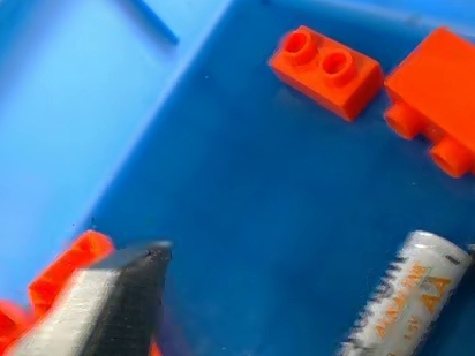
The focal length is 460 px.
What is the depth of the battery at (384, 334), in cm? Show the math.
Actual span ≈ 1.4 cm
Endpoints: (360, 319), (414, 353)
Span in the image = √((414 − 360)² + (353 − 319)²) = 64 px
Depth = focal length × actual span / span in the image = 460 × 1.4 / 64 = 10.1 cm
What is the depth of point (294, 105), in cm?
15.1
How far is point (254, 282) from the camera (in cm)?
13.6
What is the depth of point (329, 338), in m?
0.120
